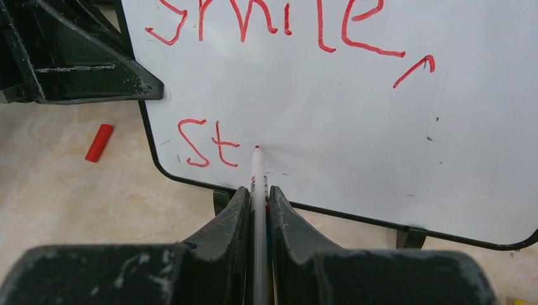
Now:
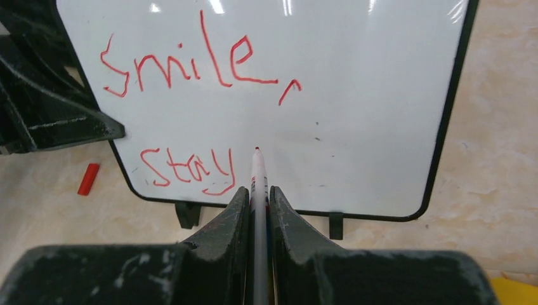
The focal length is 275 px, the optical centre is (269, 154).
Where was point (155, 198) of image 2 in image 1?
[185, 179]
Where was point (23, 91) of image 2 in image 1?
[32, 16]
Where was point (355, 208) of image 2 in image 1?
[445, 226]
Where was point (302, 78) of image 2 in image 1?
[441, 55]
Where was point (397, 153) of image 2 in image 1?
[533, 172]
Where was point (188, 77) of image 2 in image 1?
[274, 30]
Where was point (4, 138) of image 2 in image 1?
[2, 79]
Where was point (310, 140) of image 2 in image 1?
[419, 138]
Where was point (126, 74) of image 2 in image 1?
[183, 14]
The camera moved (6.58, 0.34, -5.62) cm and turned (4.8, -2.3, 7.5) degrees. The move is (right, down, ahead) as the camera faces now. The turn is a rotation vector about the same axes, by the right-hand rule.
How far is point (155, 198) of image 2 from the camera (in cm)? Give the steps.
Same point in image 1: (185, 179)
Lens distortion: small
Without the rotation = (185, 179) rotated by (-4.8, 2.3, -7.5) degrees = (201, 212)
Parallax in x = 201 - 155 = 46 px
Pixels from centre = 201 - 269 = -68 px
Depth = (focal length * move right - pixels from centre * move ahead) / parallax = (275 * 6.58 - (-68) * (-5.62)) / 46 = (1809.5 - 382.16) / 46 = 1427.34 / 46 = 31.0 cm
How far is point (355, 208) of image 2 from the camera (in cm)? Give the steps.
Same point in image 1: (445, 226)
Lens distortion: small
Without the rotation = (445, 226) rotated by (-4.8, 2.3, -7.5) degrees = (475, 228)
Parallax in x = 475 - 355 = 120 px
Pixels from centre = 475 - 269 = 206 px
Depth = (focal length * move right - pixels from centre * move ahead) / parallax = (275 * 6.58 - 206 * (-5.62)) / 120 = (1809.5 - (-1157.72)) / 120 = 2967.22 / 120 = 24.7 cm
